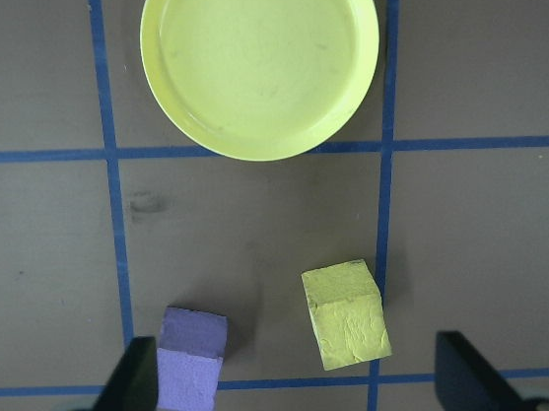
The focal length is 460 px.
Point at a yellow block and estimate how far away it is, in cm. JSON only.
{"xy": [342, 292], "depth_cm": 38.3}
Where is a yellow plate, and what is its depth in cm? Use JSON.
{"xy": [259, 29], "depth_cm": 37.0}
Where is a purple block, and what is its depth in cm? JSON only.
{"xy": [191, 346], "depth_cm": 38.0}
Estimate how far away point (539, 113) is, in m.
0.40
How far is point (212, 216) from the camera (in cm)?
41.1
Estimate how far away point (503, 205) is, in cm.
41.8
